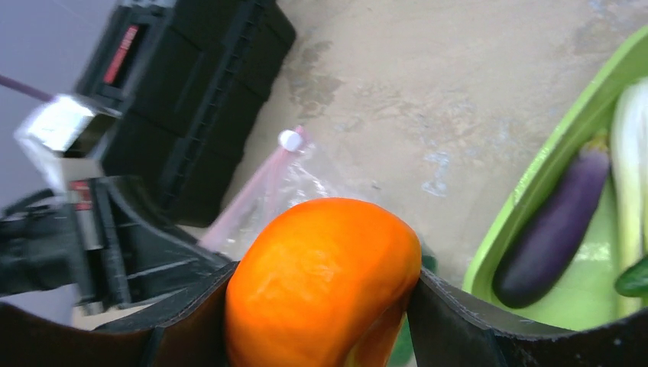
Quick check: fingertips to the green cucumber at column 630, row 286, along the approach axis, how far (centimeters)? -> Approx. 5.4 centimeters.
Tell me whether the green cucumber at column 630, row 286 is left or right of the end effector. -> Easy: right.
